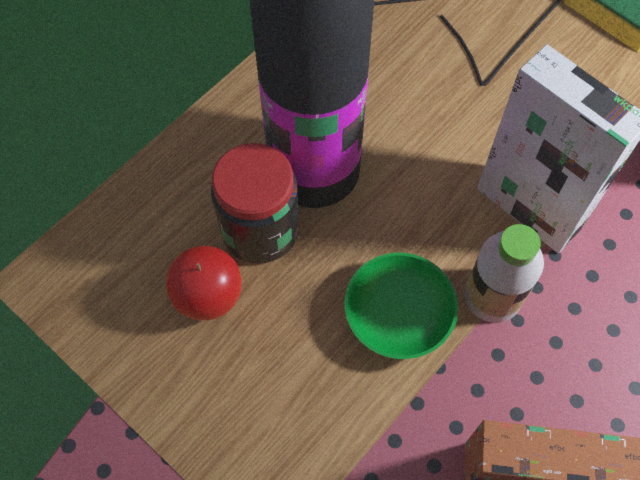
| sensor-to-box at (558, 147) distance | 25.3 inches. |
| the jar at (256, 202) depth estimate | 26.0 inches. |
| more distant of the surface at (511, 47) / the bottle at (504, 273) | The surface at (511, 47). |
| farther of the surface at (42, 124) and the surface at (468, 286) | The surface at (42, 124). |
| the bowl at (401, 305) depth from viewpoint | 28.6 inches. |
